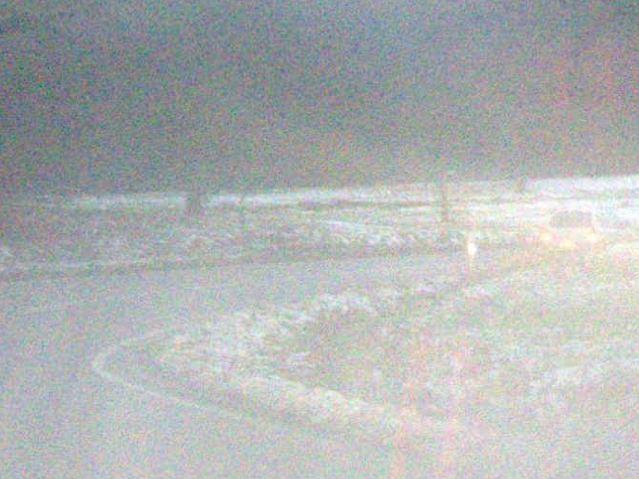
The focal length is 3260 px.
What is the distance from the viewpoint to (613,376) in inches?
1137

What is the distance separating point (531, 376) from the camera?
3048 centimetres

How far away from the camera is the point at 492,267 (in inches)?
2733

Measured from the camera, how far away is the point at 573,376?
30322mm

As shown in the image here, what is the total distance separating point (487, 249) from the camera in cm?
6947

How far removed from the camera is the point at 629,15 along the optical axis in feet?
156

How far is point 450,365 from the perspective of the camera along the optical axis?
109 ft

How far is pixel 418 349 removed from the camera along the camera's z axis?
35290mm
